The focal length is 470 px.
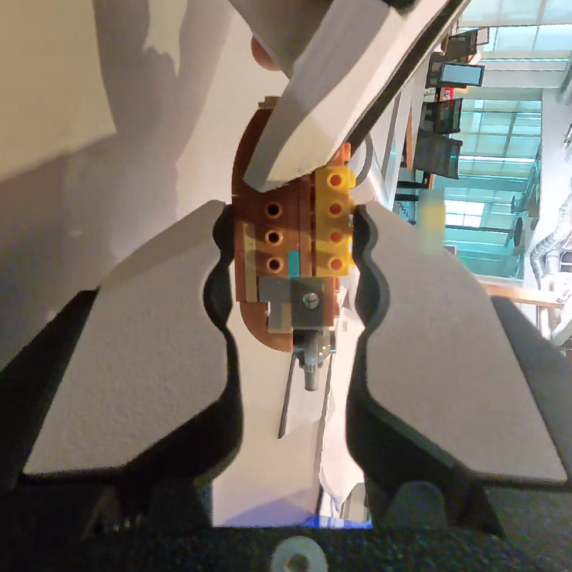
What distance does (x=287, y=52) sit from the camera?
110mm

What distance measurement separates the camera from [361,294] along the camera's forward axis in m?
0.106

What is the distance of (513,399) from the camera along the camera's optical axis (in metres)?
0.074

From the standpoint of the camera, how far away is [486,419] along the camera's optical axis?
7.1 cm

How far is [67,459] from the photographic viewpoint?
0.219 feet

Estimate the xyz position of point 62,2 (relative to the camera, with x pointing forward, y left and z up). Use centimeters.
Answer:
(10.9, 5.4, 6.9)

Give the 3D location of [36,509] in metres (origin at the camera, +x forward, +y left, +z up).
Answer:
(0.062, 0.030, -0.027)

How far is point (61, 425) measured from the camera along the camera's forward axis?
71 mm

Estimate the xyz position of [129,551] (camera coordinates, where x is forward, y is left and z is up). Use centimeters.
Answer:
(5.4, 1.7, -2.8)

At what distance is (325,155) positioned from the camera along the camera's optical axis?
0.395 feet

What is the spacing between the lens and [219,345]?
0.270 ft

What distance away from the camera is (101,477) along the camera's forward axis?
0.065 m
